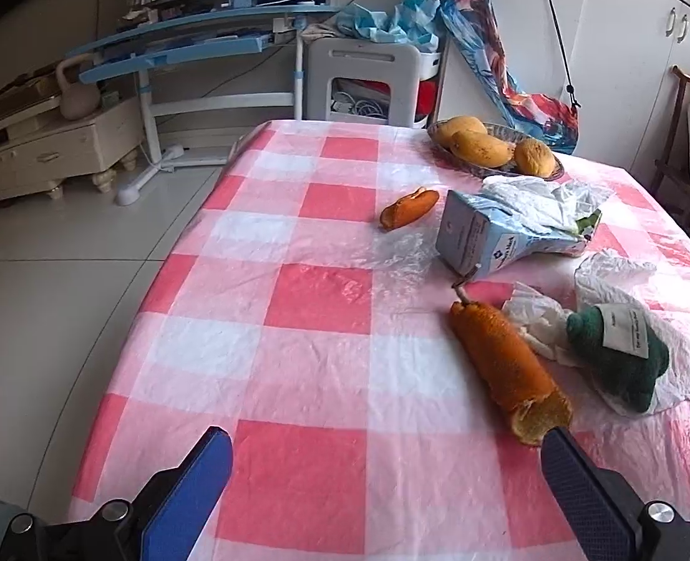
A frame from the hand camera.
Less than 0.03m between the lens and point (660,509)? Yes or no?
no

Which is the more faraway one, point (527,199) or point (195,19)?
Point (195,19) is farther.

Tell me the distance from the viewpoint to point (202,245). Report lengths in m.
0.244m or so.

Say how far point (104,109) is from point (195,19). Report lengths in m.
roughly 0.602m

Check whether point (104,109) lies at a greater depth than point (450,292). Yes or no?
yes

i need the depth for point (592,122)
Report lengths in m.
1.053m.

